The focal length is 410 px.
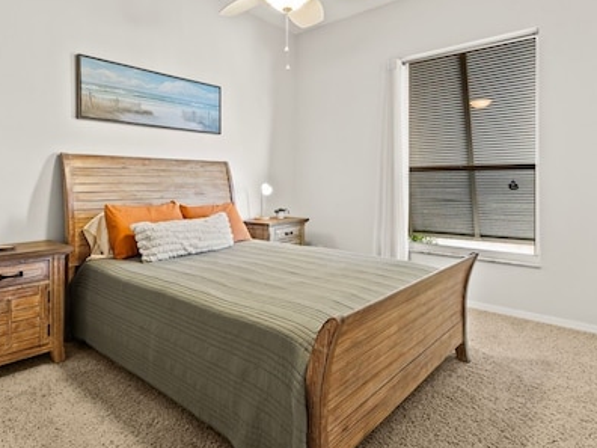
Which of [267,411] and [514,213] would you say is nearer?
[267,411]

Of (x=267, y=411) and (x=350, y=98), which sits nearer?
(x=267, y=411)

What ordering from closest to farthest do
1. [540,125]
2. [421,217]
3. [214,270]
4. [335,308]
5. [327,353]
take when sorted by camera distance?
1. [327,353]
2. [335,308]
3. [214,270]
4. [540,125]
5. [421,217]

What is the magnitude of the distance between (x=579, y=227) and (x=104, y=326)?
11.6 feet

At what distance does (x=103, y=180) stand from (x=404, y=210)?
2.83 meters

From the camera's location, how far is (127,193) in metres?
3.29

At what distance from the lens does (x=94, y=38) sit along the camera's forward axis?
305 centimetres

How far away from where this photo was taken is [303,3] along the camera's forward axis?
98.6 inches

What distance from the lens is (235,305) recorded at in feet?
6.20

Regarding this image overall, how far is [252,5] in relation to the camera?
9.07ft

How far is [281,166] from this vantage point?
4961mm

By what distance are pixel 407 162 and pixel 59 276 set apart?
334cm

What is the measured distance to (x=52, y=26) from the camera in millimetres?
2812

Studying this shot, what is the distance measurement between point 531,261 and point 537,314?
43cm

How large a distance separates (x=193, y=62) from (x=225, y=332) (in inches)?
116

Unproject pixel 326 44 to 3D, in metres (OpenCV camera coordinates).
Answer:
(0.32, -2.12, 4.72)

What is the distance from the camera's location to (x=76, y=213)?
293 centimetres

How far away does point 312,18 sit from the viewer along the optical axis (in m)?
2.87

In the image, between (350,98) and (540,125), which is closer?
(540,125)

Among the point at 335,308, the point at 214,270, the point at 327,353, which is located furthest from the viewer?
the point at 214,270

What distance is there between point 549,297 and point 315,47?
3.48 meters

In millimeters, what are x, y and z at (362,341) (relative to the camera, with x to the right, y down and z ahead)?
(243, 454, 1701)

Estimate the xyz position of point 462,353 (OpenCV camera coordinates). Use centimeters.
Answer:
(103, 81, 282)
